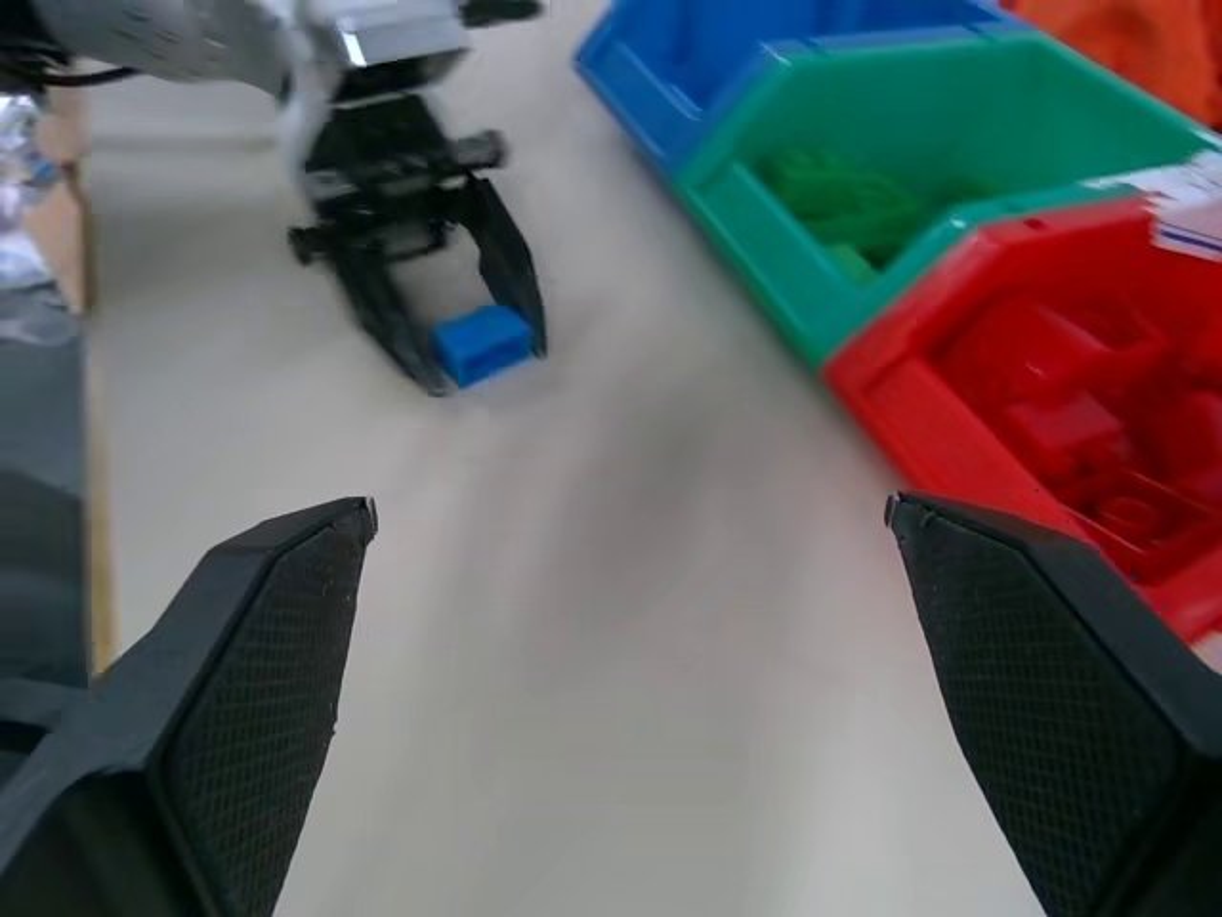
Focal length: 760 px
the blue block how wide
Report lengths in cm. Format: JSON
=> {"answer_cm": 2.3}
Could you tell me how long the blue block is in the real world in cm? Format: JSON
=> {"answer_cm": 3.3}
